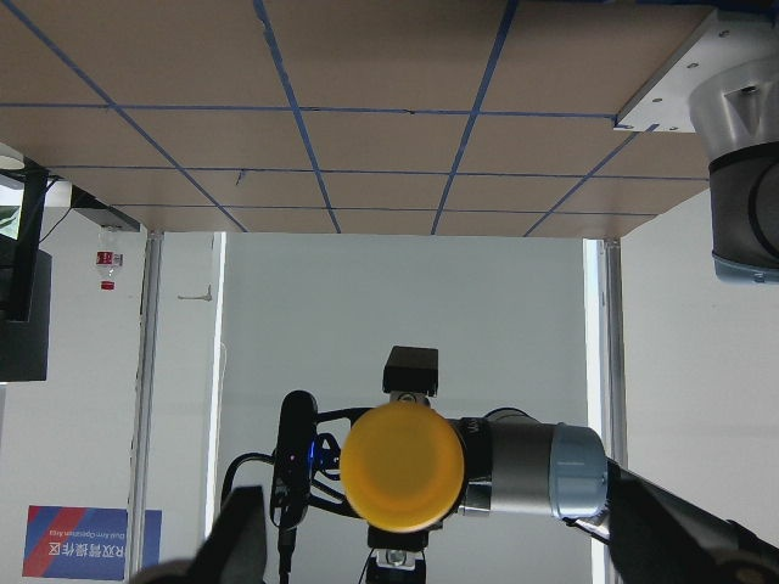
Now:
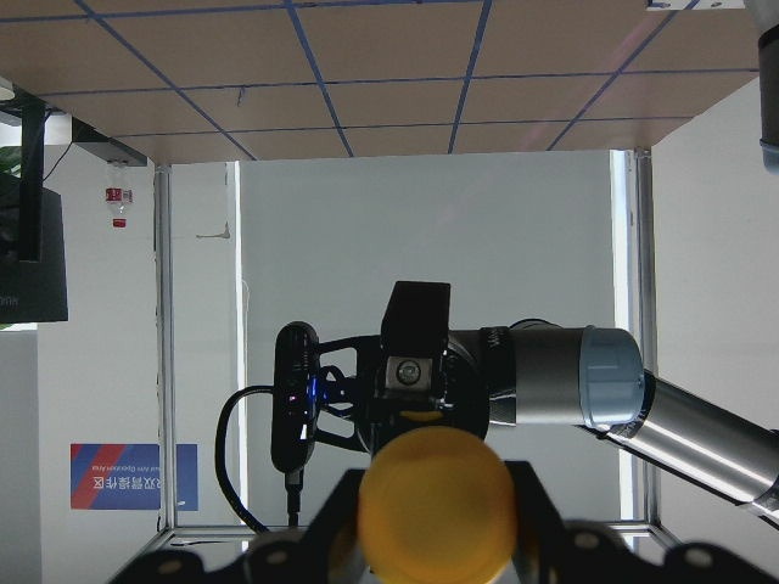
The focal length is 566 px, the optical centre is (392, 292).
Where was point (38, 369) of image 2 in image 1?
[3, 425]
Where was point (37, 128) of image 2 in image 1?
[39, 195]
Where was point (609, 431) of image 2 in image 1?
[577, 519]
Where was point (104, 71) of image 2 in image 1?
[114, 150]
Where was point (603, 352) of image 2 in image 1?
[571, 449]
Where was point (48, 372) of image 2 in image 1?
[13, 429]
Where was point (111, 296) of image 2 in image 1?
[87, 353]
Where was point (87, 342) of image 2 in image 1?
[57, 399]
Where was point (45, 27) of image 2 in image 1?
[66, 112]
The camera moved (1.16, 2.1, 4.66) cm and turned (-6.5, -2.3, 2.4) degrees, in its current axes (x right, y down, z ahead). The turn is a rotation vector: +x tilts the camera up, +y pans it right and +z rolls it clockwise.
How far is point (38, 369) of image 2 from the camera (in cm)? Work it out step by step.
In image 1: (3, 425)
Lens distortion: small
Without the rotation = (3, 425) rotated by (6.5, 2.3, -2.4) degrees = (47, 371)
Parallax in x = 47 - 38 = 9 px, too small to triangulate
Estimated depth ≈ 259.6 cm
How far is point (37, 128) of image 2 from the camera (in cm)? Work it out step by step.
In image 1: (39, 195)
Lens distortion: small
Without the rotation = (39, 195) rotated by (6.5, 2.3, -2.4) degrees = (57, 145)
Parallax in x = 57 - 37 = 20 px
Pixels from centre = 57 - 392 = -335 px
Depth = (focal length × move right - pixels from centre × move ahead) / parallax = (566 × 1.16 - (-335) × 4.66) / 20 = (656.56 - (-1561.1)) / 20 = 2217.66 / 20 = 110.9 cm
